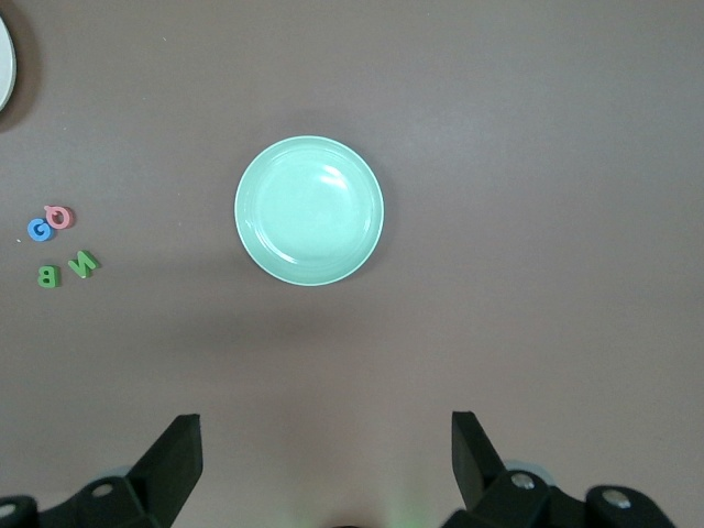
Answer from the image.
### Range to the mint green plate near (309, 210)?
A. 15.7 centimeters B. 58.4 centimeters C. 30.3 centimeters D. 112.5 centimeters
B

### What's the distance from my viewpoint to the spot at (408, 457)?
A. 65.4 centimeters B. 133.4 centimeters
A

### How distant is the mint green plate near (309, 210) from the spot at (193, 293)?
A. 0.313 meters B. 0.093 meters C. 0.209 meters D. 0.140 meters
C

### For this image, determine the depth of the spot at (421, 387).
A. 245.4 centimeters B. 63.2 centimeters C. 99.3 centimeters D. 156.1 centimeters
B

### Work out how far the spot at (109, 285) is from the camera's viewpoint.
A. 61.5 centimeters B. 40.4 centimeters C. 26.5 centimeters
A

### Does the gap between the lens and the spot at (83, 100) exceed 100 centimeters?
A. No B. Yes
A

